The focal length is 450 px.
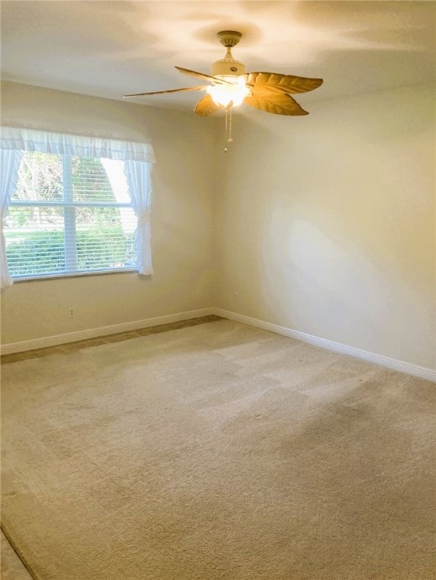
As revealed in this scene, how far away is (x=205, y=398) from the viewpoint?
11.8 feet

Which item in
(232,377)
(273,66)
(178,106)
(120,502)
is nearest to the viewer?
(120,502)

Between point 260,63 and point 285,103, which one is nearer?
point 285,103

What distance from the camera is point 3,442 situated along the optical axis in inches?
115

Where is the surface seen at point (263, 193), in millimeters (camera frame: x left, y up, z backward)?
(-531, 1119, -5238)

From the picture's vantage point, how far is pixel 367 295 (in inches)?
173

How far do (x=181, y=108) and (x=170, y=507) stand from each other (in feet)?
13.7

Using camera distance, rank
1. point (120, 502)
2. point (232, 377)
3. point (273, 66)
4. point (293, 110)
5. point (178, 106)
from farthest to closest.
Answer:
point (178, 106) → point (232, 377) → point (273, 66) → point (293, 110) → point (120, 502)

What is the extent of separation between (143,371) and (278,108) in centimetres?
251

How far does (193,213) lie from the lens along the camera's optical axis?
18.5 ft

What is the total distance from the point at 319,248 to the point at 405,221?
3.14ft

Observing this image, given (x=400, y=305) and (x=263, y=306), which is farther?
(x=263, y=306)

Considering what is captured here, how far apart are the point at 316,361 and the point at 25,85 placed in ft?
12.4

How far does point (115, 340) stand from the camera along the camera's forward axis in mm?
4941

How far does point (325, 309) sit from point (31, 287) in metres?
3.03

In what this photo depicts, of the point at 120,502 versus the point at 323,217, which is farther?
the point at 323,217

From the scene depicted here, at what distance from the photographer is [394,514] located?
91.8 inches

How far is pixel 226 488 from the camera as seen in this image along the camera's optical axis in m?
2.49

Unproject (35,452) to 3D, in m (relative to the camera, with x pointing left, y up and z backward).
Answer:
(1.13, -1.01, -2.80)

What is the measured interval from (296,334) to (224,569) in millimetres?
3358

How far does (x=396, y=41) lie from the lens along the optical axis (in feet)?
9.18

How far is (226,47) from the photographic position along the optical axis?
2844mm

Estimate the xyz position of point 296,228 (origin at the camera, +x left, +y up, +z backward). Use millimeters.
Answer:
(-867, 676, -4949)
